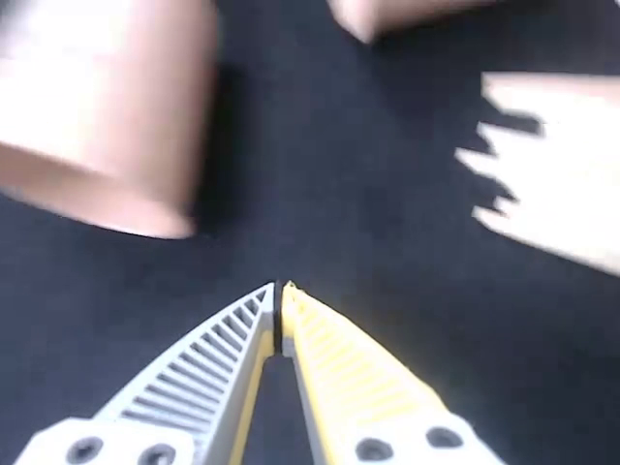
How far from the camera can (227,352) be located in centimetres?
10.1

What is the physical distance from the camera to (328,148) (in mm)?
187

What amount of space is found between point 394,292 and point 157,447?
0.375 feet

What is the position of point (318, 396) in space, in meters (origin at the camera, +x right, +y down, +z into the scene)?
(0.004, 0.034, 0.089)

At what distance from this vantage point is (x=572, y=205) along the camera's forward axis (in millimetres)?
166

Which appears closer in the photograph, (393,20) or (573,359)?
(573,359)

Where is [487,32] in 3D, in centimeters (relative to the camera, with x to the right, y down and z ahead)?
(8.1, -8.4, 18.9)

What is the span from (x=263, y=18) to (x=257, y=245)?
11.0cm

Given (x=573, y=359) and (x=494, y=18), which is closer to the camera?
(x=573, y=359)

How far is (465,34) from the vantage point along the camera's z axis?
19.1 centimetres

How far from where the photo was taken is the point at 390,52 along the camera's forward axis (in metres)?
0.195

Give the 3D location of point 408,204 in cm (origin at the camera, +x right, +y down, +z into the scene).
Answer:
(4.3, -0.9, 17.4)

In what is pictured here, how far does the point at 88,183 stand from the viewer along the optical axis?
0.655ft

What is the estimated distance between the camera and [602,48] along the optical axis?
177 millimetres

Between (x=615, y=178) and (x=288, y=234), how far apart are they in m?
0.126

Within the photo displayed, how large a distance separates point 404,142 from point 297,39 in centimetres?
7.2

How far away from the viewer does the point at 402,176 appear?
0.583 ft

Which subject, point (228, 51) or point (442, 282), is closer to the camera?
point (442, 282)

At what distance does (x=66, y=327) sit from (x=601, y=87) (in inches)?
9.46

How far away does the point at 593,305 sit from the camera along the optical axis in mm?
156

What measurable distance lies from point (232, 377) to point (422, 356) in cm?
9.3
